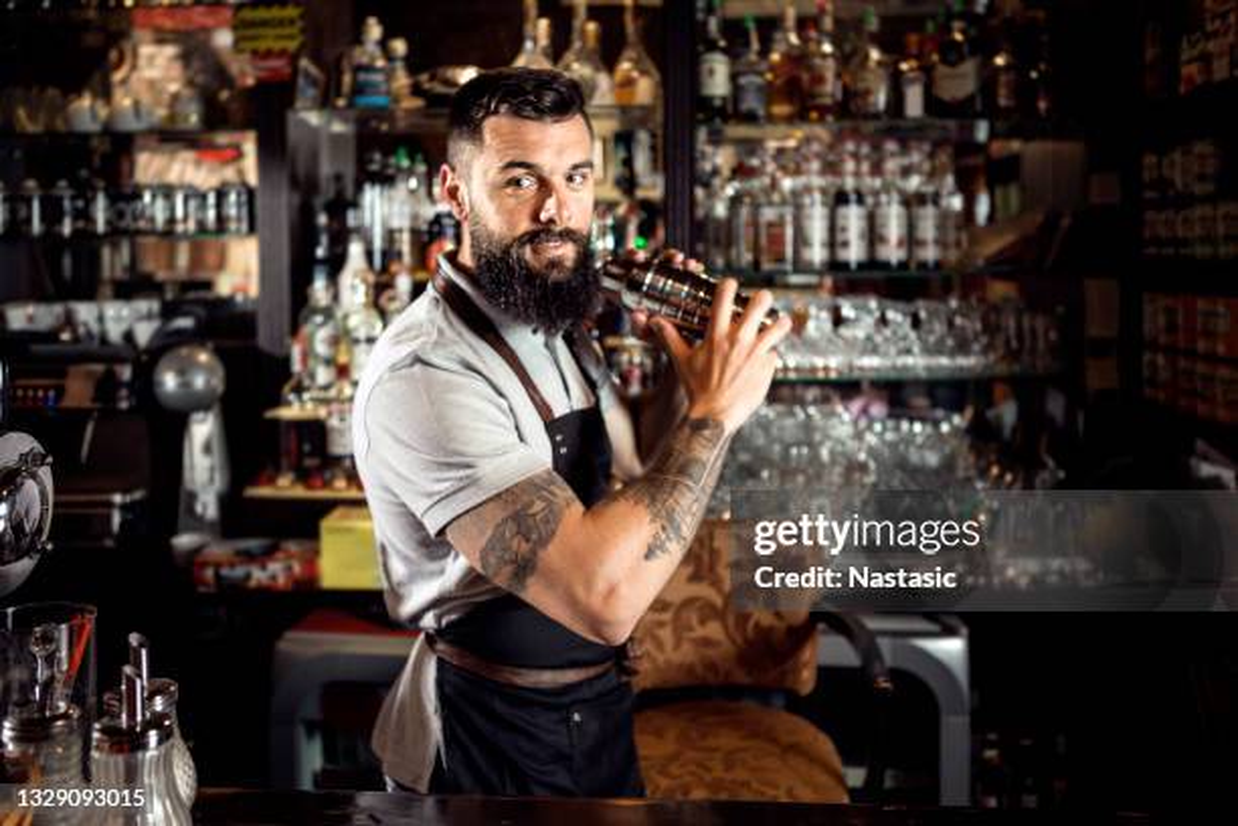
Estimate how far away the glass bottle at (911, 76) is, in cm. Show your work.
Edges: (907, 33), (916, 119)
Actual size ≈ 21.8 cm
Apparent size = √((916 - 907)² + (119 - 33)²) = 86 px
Focal length ≈ 1380 px
Depth = focal length · actual size / apparent size = 1380 · 21.8 / 86 = 349.8 cm
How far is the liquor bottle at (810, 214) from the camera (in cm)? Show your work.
Edges: (814, 157), (814, 272)
Actual size ≈ 29.6 cm
Apparent size = 272 - 157 = 115 px
Depth = focal length · actual size / apparent size = 1380 · 29.6 / 115 = 355.2 cm
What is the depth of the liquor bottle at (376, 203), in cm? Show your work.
Edges: (374, 150), (374, 271)
Actual size ≈ 32.4 cm
Apparent size = 271 - 150 = 121 px
Depth = focal length · actual size / apparent size = 1380 · 32.4 / 121 = 369.5 cm
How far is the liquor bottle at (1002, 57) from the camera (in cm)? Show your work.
Edges: (1004, 0), (1002, 114)
Actual size ≈ 29.1 cm
Apparent size = √((1004 - 1002)² + (114 - 0)²) = 114 px
Depth = focal length · actual size / apparent size = 1380 · 29.1 / 114 = 352.3 cm
